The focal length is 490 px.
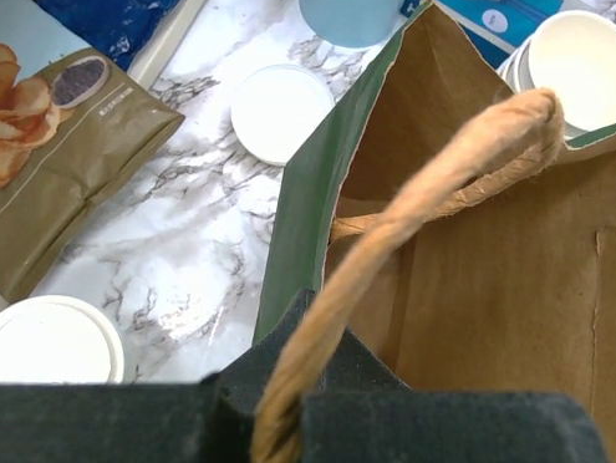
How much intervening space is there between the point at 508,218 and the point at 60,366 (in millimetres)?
263

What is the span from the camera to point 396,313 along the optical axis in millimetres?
291

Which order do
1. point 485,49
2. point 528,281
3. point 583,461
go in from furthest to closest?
point 485,49
point 528,281
point 583,461

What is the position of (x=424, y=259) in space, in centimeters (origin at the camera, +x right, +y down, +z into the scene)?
(6.7, 1.6, 27.4)

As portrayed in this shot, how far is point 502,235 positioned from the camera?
0.767ft

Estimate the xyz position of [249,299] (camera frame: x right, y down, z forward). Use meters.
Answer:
(-0.051, 0.059, 0.430)

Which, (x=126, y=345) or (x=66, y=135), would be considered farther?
(x=66, y=135)

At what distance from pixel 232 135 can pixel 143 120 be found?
0.090 metres

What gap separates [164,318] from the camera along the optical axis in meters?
0.418

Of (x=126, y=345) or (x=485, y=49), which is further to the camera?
(x=485, y=49)

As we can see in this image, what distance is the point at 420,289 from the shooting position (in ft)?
0.909

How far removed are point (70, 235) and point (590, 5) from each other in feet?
1.983

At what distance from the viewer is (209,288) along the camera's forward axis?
42.8cm

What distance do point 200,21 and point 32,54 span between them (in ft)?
0.532

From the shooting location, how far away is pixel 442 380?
0.257 metres

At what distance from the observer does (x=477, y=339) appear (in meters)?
0.242

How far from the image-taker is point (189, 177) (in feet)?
1.475

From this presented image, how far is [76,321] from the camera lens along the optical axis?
30.0 centimetres

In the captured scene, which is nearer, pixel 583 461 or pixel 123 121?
pixel 583 461

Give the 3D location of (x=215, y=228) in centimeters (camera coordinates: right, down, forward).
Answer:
(-8.1, -0.3, 44.1)

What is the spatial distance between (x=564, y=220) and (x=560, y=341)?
2.09 inches

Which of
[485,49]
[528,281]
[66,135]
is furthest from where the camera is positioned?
[485,49]

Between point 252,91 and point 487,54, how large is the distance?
248 mm
